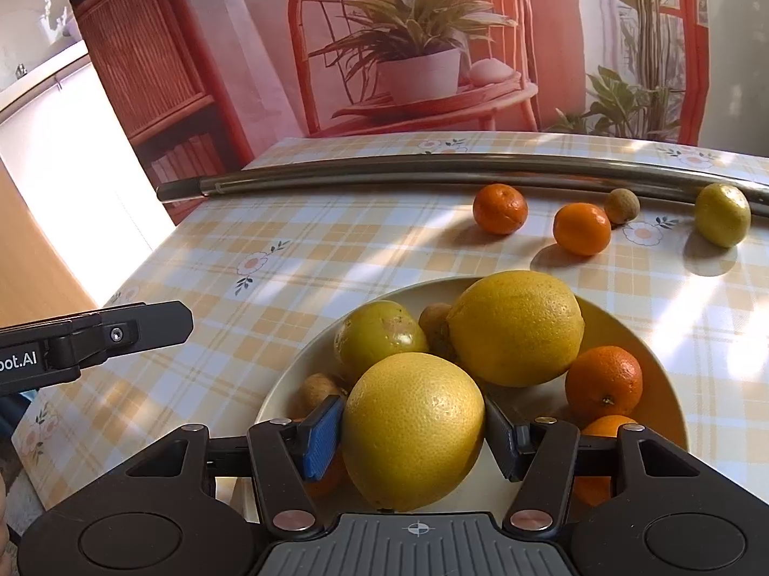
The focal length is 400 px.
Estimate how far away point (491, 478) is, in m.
0.165
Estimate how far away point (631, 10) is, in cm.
54.3
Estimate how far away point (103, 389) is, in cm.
26.4
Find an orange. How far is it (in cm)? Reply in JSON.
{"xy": [580, 228], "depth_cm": 24.0}
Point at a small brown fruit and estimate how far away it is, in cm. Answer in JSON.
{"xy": [622, 204], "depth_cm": 25.7}
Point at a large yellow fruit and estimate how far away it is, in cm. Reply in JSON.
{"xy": [412, 421], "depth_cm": 11.2}
